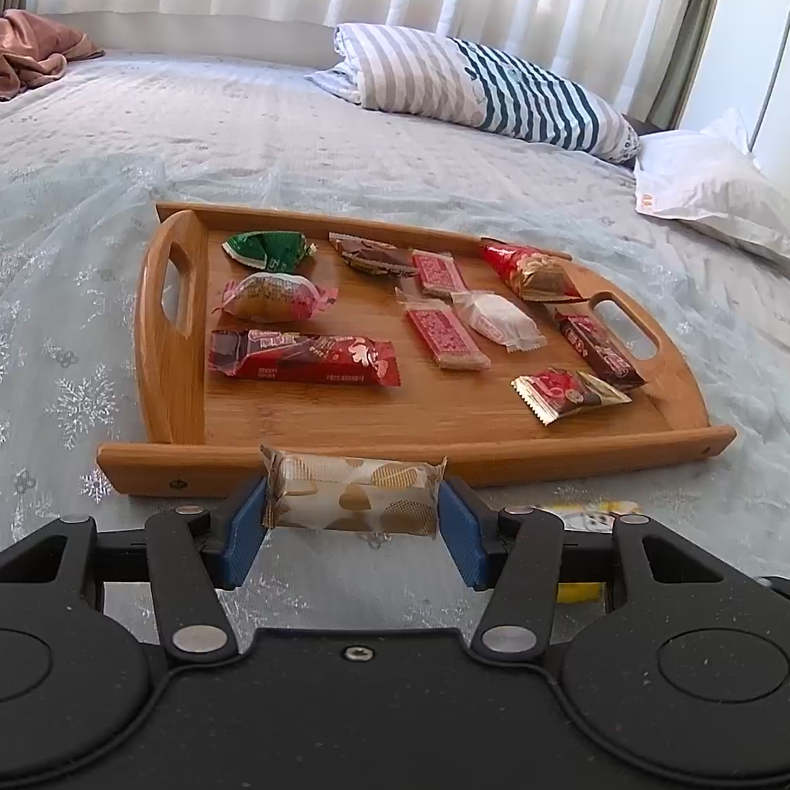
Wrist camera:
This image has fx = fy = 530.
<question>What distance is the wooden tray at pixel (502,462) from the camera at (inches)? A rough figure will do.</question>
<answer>9 inches</answer>
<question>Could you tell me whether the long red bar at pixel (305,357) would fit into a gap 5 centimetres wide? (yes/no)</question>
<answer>Yes</answer>
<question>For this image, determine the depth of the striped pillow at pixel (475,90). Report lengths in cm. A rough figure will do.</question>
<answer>112 centimetres</answer>
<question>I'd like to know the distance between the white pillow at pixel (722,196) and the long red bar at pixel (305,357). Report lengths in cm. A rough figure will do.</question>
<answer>101 centimetres</answer>
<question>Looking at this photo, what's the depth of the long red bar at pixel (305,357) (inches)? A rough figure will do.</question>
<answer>10 inches</answer>
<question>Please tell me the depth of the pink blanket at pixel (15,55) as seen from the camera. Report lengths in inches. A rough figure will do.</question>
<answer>30 inches</answer>
